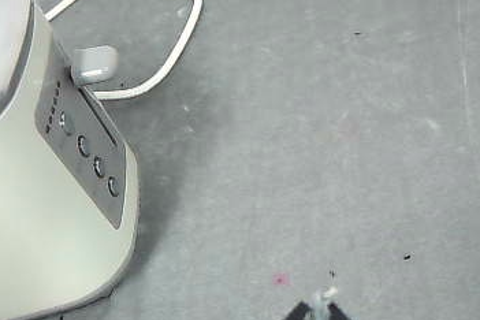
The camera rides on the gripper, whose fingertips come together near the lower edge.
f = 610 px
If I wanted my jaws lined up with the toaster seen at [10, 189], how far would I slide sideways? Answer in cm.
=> left 17.0 cm
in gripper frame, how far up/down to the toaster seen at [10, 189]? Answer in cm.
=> down 4.6 cm
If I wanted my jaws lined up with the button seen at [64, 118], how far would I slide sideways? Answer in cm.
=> left 15.4 cm
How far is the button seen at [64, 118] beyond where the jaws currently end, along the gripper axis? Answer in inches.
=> 9.5 in
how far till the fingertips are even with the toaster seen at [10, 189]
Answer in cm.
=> 19.7 cm
